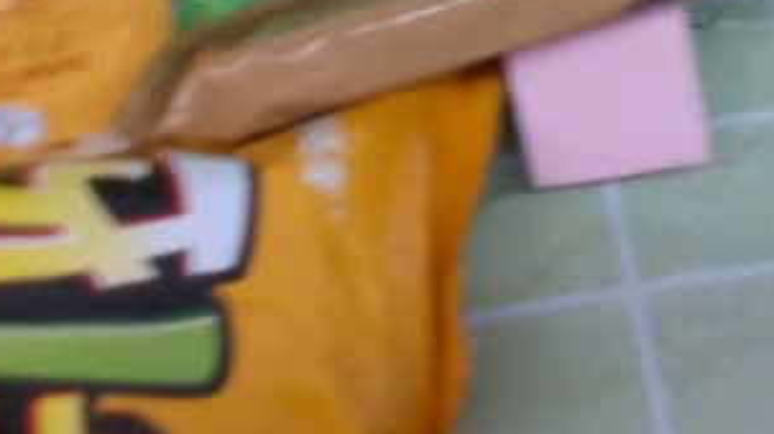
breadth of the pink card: 4 cm
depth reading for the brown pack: 28 cm
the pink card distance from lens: 30 cm
